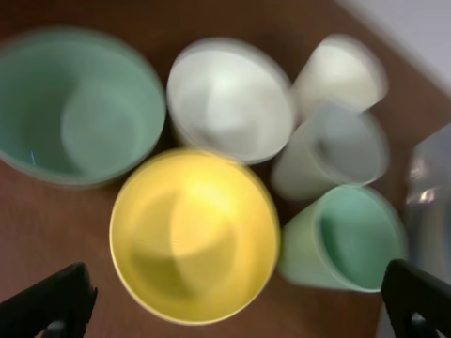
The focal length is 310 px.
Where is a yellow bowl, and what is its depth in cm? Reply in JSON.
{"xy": [195, 236], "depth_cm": 25.5}
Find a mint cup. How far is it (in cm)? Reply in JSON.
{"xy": [68, 101], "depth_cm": 25.6}
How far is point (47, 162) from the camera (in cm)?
23.0
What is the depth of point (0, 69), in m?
0.207
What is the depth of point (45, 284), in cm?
7.7
